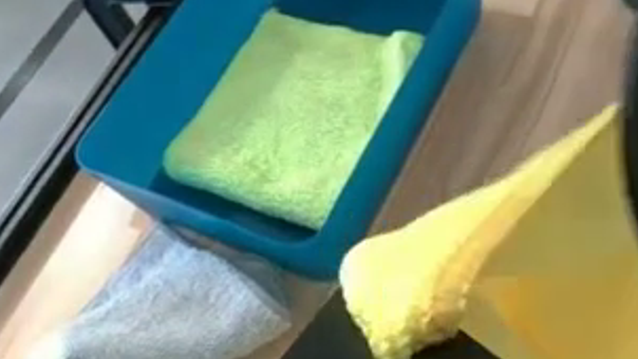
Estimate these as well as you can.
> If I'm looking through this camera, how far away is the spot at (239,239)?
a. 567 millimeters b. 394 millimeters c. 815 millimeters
b.
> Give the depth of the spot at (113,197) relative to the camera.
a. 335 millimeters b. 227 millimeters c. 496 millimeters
c.
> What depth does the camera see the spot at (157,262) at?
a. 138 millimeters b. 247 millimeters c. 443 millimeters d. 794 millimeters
c.
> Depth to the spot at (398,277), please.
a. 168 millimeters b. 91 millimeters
b.
